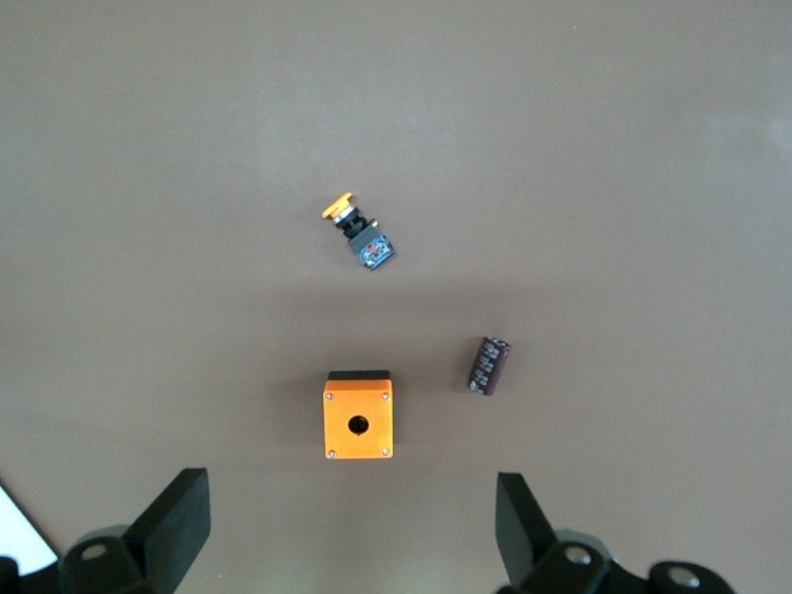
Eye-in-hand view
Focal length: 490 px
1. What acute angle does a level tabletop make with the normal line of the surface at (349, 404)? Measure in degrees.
81
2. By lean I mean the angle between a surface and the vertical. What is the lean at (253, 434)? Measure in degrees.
90
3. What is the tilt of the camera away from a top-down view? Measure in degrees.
12
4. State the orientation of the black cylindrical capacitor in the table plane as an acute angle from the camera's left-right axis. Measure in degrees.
72
